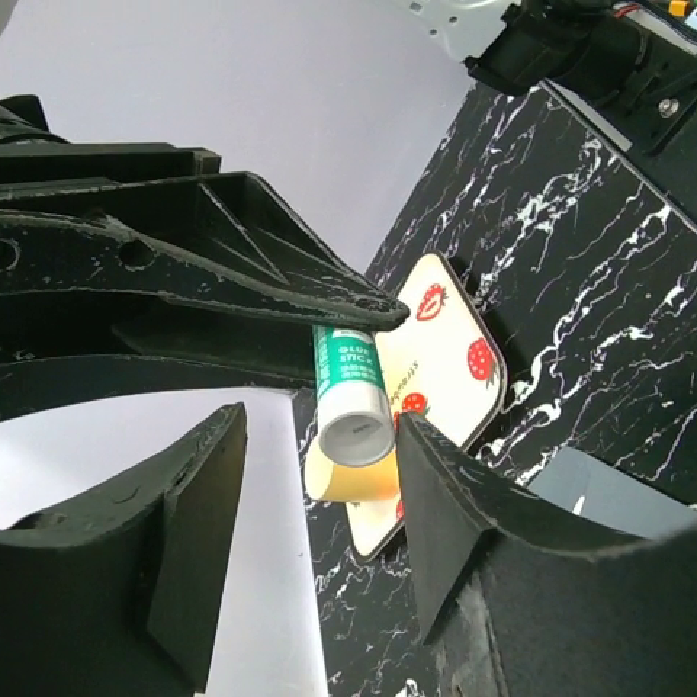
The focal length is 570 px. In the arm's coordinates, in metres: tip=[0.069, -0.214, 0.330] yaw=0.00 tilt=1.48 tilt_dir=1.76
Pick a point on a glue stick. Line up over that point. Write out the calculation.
Glue stick: pixel (355, 417)
Going straight down, the gripper lands at: (318, 427)
Error right in the image ≈ 0.012 m
Error up in the image ≈ -0.001 m
Image right, in the arm's axes = (cos(yaw), sin(yaw)) = (cos(0.00), sin(0.00)) = (1.000, 0.000)
Image up, in the arm's axes = (-sin(yaw), cos(yaw)) = (0.000, 1.000)
Move = error right × image right + error up × image up = 0.012 × (1.000, 0.000) + (-0.001) × (0.000, 1.000) = (0.012, -0.001) m
Target = tip + move = (0.069, -0.214) + (0.012, -0.001) = (0.081, -0.215) m
Length of the move = √(0.012² + (-0.001)²) = 0.012 m
Lined up already (within 0.02 m)? 0.012 < 0.02, so yes
